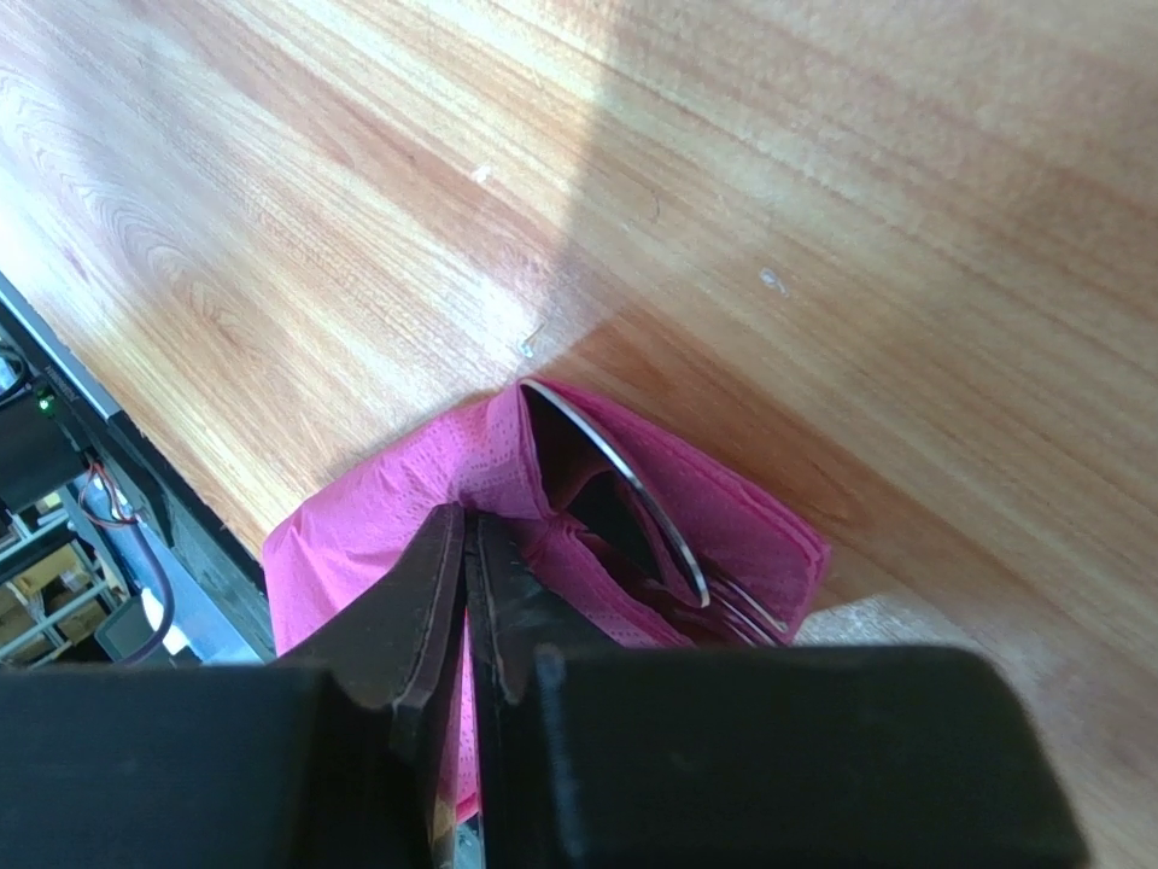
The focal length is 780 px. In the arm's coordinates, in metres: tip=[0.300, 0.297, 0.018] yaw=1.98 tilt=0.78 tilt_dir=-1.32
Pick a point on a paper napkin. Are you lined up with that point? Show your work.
Paper napkin: pixel (381, 515)
Going straight down, the gripper lands at: (495, 499)
Gap right in the image ≈ -0.021 m
Gap up in the image ≈ -0.011 m
Image right, in the arm's axes = (cos(yaw), sin(yaw)) = (cos(1.98), sin(1.98)) = (-0.398, 0.917)
Image up, in the arm's axes = (-sin(yaw), cos(yaw)) = (-0.917, -0.398)
Move = gap right × image right + gap up × image up = -0.021 × (-0.398, 0.917) + (-0.011) × (-0.917, -0.398) = (0.018, -0.015) m
Target = tip + move = (0.300, 0.297) + (0.018, -0.015) = (0.318, 0.282) m
Length of the move = √(0.018² + (-0.015)²) = 0.023 m
Lined up (within 0.02 m)? 0.023 ≥ 0.02, so no
